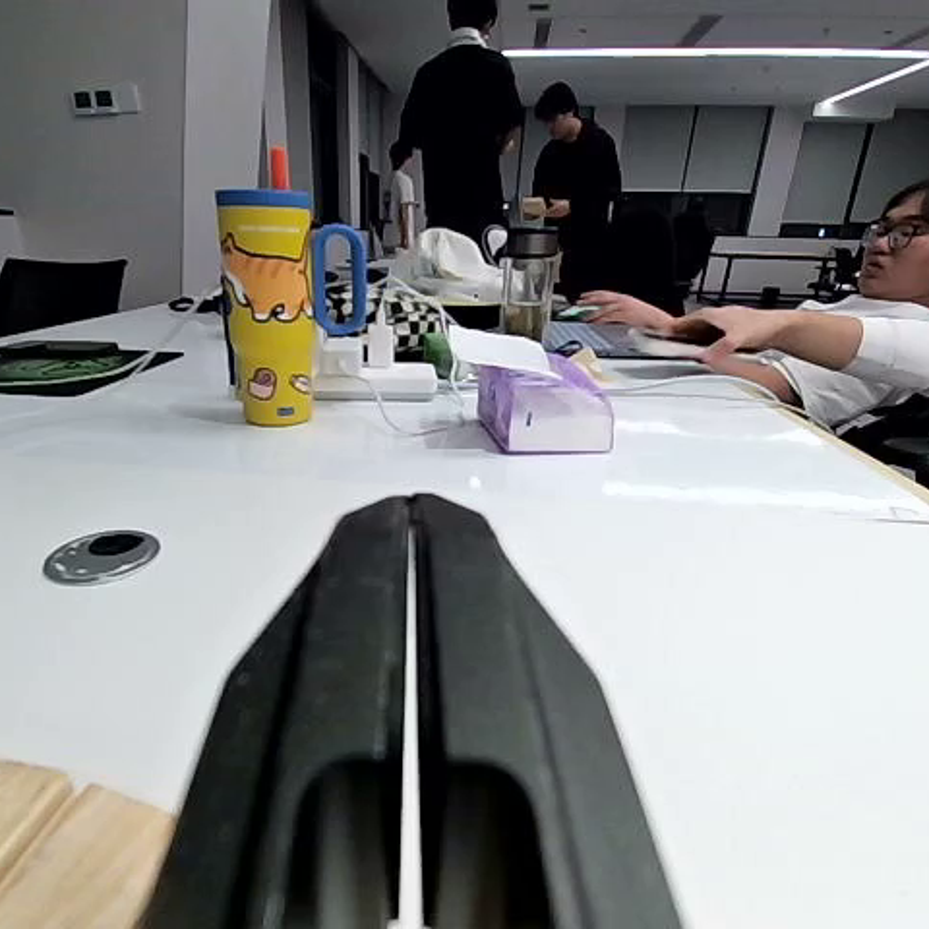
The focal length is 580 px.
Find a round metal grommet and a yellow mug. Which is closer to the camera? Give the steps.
Round metal grommet: at (111, 556), depth ≈ 32.5 cm
Yellow mug: at (271, 256), depth ≈ 51.3 cm
Comparison: 32.5 < 51.3
Closer to the camera: round metal grommet
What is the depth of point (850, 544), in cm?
35.5
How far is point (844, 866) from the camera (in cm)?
16.9
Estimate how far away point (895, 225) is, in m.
1.039
